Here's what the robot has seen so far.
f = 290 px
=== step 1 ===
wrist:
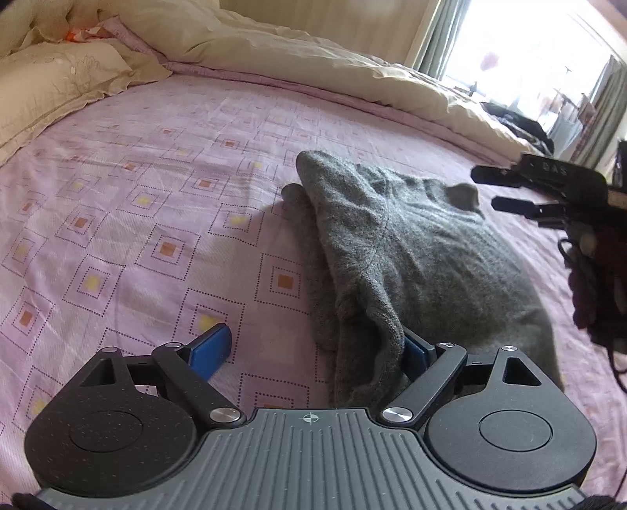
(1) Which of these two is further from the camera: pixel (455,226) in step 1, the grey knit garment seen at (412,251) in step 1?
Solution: pixel (455,226) in step 1
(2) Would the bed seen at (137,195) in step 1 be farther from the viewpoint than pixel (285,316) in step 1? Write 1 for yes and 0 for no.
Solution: 1
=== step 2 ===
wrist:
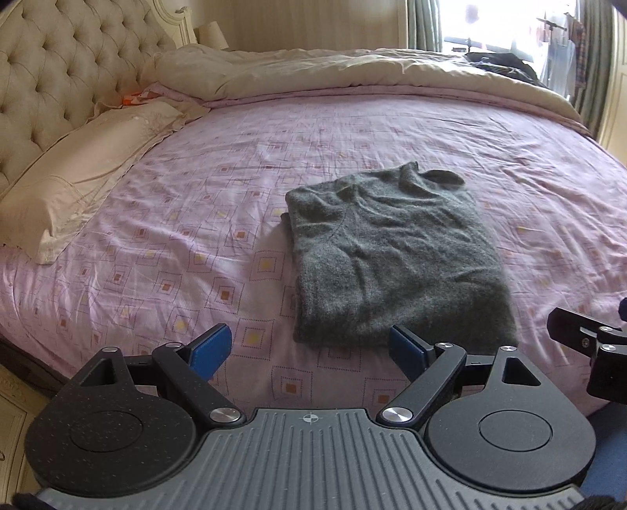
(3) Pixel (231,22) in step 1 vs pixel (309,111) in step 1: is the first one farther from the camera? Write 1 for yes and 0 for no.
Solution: 1
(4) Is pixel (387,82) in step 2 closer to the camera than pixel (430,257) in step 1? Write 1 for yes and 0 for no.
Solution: 0
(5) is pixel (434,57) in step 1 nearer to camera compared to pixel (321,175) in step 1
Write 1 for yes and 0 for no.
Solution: 0
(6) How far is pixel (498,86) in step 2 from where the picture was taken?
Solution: 710 mm
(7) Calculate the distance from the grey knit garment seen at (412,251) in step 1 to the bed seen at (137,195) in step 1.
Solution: 211 mm
